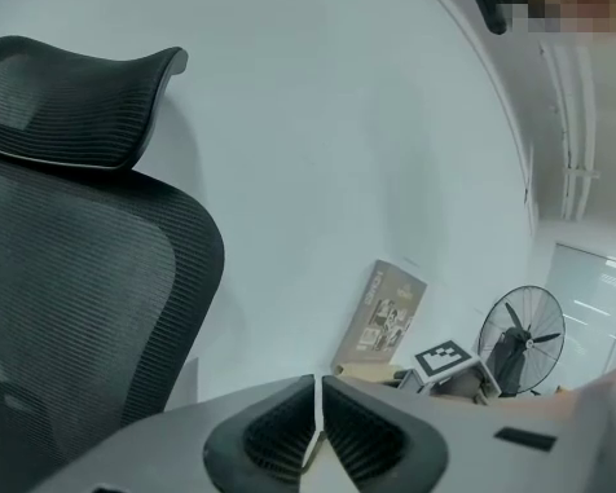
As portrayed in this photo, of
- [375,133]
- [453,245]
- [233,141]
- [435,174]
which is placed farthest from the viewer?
[453,245]

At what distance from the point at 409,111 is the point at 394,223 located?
275mm

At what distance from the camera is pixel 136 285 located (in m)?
0.14

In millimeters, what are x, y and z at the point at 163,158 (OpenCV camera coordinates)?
(-198, -127, 232)

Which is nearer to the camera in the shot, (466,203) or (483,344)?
(466,203)

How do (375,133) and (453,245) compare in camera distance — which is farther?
(453,245)

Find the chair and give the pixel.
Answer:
[47, 269]

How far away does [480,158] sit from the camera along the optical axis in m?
0.57

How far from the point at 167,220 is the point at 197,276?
0.06m

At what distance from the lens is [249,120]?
0.27m

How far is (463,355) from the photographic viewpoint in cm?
16.3

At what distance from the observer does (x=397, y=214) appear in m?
0.42

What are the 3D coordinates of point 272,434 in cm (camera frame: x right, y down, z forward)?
(-1.5, 7.4, 5.7)

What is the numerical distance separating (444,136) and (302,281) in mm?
561

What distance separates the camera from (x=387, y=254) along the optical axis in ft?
1.39

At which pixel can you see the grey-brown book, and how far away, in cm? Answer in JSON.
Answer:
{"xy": [381, 318], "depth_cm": 40.0}

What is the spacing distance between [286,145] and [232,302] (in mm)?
266

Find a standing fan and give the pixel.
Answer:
[531, 334]

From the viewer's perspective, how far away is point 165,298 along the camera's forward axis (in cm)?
14.9

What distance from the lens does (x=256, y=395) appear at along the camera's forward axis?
7.1 centimetres
